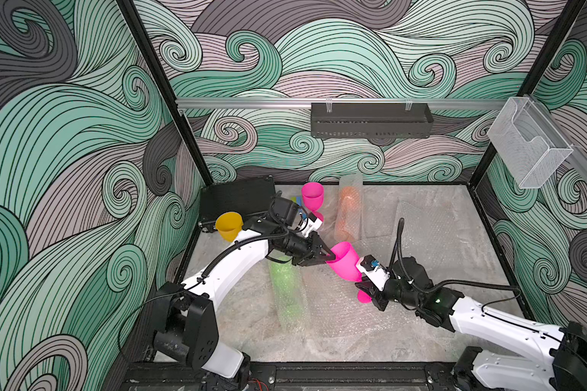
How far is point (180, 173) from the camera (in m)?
1.041
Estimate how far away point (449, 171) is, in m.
1.242
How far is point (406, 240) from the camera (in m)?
0.998
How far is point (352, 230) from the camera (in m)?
0.986
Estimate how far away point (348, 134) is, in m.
1.052
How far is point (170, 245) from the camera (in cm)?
97.8
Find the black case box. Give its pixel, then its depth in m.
(255, 196), 1.204 m
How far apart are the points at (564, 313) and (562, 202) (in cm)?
32.2
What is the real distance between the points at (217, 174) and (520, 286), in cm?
127.9
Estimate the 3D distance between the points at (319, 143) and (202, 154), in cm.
49.3
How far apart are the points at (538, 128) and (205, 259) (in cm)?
117.7
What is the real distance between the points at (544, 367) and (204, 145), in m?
1.213
